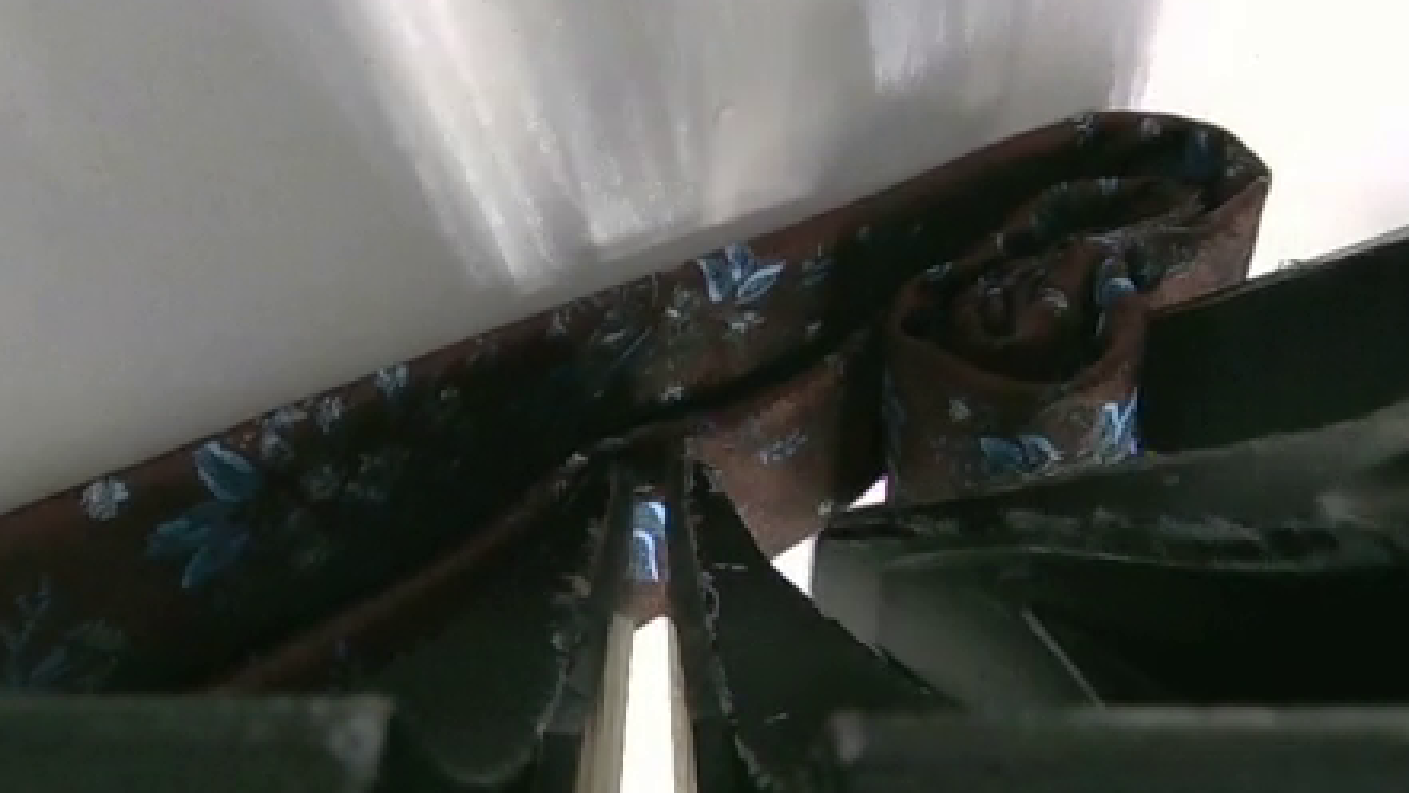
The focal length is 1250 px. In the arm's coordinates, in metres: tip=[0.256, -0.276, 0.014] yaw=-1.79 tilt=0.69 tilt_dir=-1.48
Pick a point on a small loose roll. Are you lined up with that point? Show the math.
Small loose roll: pixel (1062, 321)
Spot straight below the gripper: (594, 450)
Offset right in the image ~ 0.061 m
Offset up in the image ~ 0.004 m
Image right, in the arm's axes = (cos(yaw), sin(yaw)) = (cos(-1.79), sin(-1.79)) = (-0.217, -0.976)
Image up, in the arm's axes = (-sin(yaw), cos(yaw)) = (0.976, -0.217)
Move = offset right * image right + offset up * image up = 0.061 * (-0.217, -0.976) + 0.004 * (0.976, -0.217) = (-0.009, -0.060) m
New position = tip + move = (0.256, -0.276) + (-0.009, -0.060) = (0.247, -0.336) m
Length of the move = sqrt((-0.009)**2 + (-0.060)**2) = 0.061 m
Lined up (within 0.02 m)? 0.061 >= 0.02, so no
